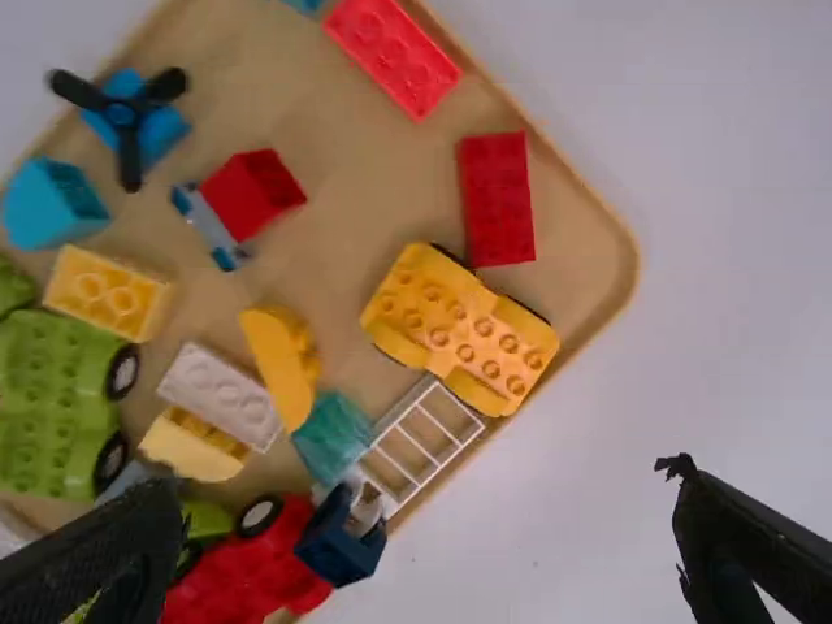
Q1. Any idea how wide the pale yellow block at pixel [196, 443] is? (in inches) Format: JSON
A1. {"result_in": 1.0}

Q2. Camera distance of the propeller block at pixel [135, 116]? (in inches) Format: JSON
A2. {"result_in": 9.0}

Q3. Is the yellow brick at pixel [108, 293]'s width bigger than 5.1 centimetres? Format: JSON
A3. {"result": false}

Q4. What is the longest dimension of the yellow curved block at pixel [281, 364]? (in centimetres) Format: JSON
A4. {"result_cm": 5.7}

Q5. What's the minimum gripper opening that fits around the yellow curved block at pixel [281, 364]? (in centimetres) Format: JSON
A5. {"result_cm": 3.0}

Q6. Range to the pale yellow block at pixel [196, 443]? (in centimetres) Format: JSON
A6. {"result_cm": 24.8}

